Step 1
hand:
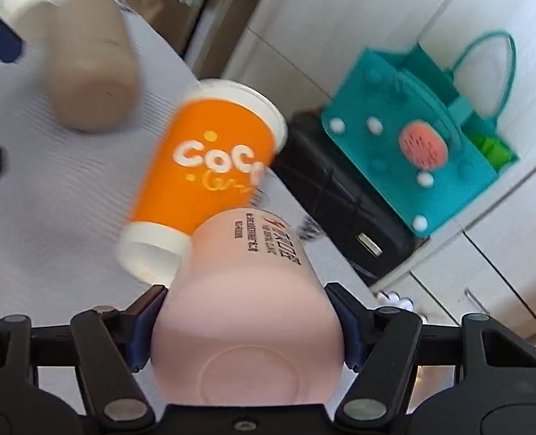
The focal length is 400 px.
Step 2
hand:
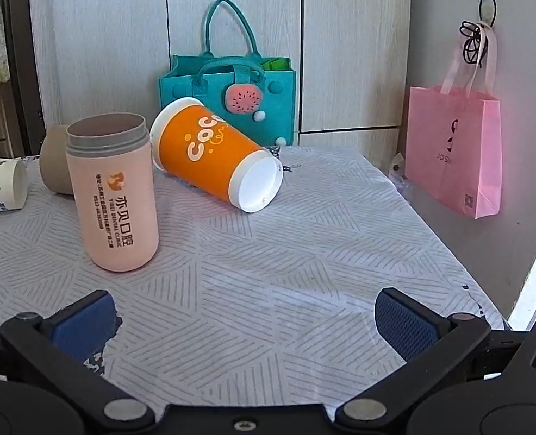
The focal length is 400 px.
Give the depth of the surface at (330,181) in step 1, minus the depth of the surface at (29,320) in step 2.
647 millimetres.

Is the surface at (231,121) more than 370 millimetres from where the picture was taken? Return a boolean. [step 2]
True

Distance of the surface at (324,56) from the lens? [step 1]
Around 852 millimetres.

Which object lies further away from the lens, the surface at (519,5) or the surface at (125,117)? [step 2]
The surface at (519,5).

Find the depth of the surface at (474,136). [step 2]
Around 780 millimetres.

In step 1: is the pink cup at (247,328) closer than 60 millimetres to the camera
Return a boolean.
False

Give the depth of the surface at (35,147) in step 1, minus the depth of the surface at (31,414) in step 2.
220 millimetres.

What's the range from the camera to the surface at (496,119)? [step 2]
Around 736 millimetres.

